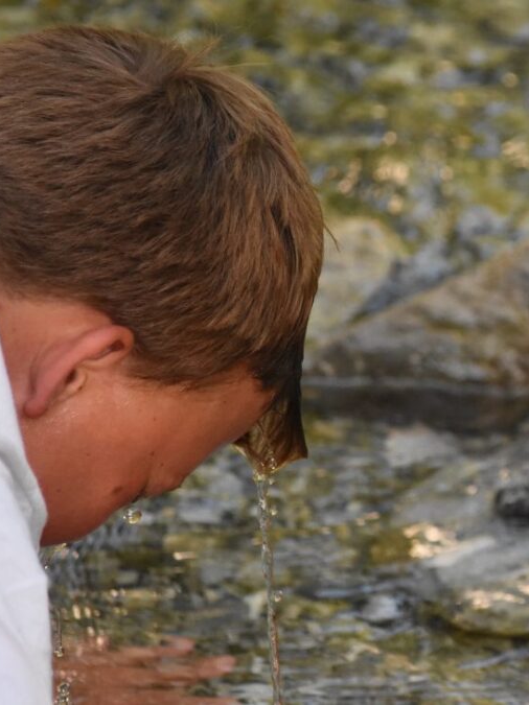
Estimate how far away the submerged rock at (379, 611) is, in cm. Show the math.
Edges: (360, 612), (403, 612)
Actual span ≈ 7.8 cm
Span in the image = 403 - 360 = 43 px
Focal length ≈ 3150 px
Distance from the camera = focal length · actual span / span in the image = 3150 · 7.8 / 43 = 571.4 cm
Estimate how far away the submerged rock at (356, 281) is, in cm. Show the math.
Edges: (338, 217), (315, 346)
Actual span ≈ 35.0 cm
Span in the image = √((338 - 315)² + (346 - 217)²) = 131 px
Distance from the camera = focal length · actual span / span in the image = 3150 · 35.0 / 131 = 841.6 cm
